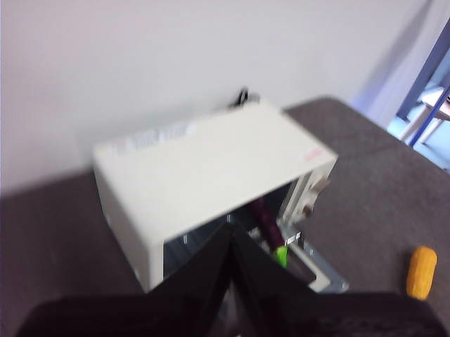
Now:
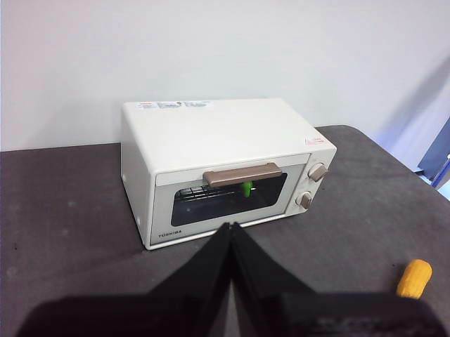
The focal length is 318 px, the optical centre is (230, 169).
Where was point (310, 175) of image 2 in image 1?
[311, 188]
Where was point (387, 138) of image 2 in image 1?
[366, 98]
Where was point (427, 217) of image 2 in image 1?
[421, 190]
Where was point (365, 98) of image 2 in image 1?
[344, 64]
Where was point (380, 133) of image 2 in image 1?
[360, 93]
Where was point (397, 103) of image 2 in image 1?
[375, 61]
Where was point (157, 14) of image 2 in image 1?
[109, 23]
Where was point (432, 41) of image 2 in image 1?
out of view
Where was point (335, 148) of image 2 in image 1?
[333, 157]
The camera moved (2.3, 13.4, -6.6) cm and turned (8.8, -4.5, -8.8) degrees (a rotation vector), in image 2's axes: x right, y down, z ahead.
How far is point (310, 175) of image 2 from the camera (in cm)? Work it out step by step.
Match in image 1: (311, 188)
Lens distortion: small
Without the rotation = (311, 188) rotated by (-8.8, 4.5, 8.8) degrees = (333, 254)
Disparity in y = 254 − 175 = 79 px
Pixels from centre = 254 − 169 = 85 px
Depth = (focal length × move down − pixels from centre × move ahead) / disparity = (318 × 13.4 − 85 × (-6.6)) / 79 = (4261.2 − (-561)) / 79 = 4822.2 / 79 = 61.0 cm
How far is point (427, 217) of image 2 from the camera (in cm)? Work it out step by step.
Match in image 1: (421, 190)
Lens distortion: small
Without the rotation = (421, 190) rotated by (-8.8, 4.5, 8.8) degrees = (453, 276)
Disparity in y = 276 − 217 = 59 px
Pixels from centre = 276 − 169 = 107 px
Depth = (focal length × move down − pixels from centre × move ahead) / disparity = (318 × 13.4 − 107 × (-6.6)) / 59 = (4261.2 − (-706.2)) / 59 = 4967.4 / 59 = 84.2 cm
